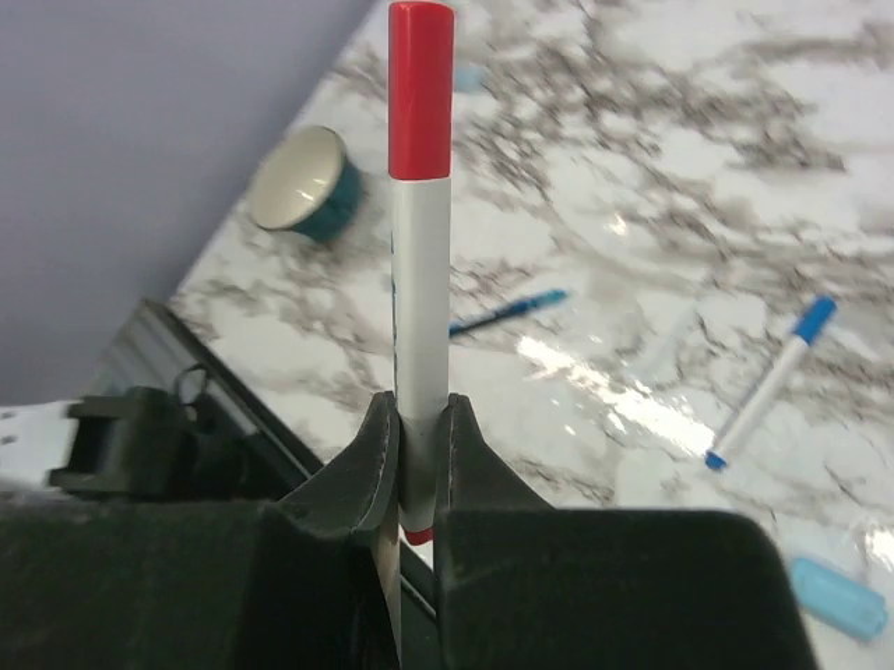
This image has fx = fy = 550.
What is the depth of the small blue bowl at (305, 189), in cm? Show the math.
Actual span ≈ 10.3 cm
Edges: (286, 231), (335, 133)
Span in pixels = sqrt((335 - 286)^2 + (231 - 133)^2) = 110 px
Depth = focal length * actual span / span in pixels = 550 * 10.3 / 110 = 51.5 cm
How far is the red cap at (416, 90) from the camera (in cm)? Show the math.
Actual span ≈ 1.2 cm
Edges: (389, 90), (451, 90)
Span in pixels = 451 - 389 = 62 px
Depth = focal length * actual span / span in pixels = 550 * 1.2 / 62 = 10.6 cm
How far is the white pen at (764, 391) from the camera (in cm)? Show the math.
Actual span ≈ 12.6 cm
Edges: (710, 468), (831, 299)
Span in pixels = sqrt((831 - 710)^2 + (468 - 299)^2) = 208 px
Depth = focal length * actual span / span in pixels = 550 * 12.6 / 208 = 33.3 cm
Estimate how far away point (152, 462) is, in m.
0.387
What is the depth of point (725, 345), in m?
0.350
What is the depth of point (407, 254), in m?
0.113
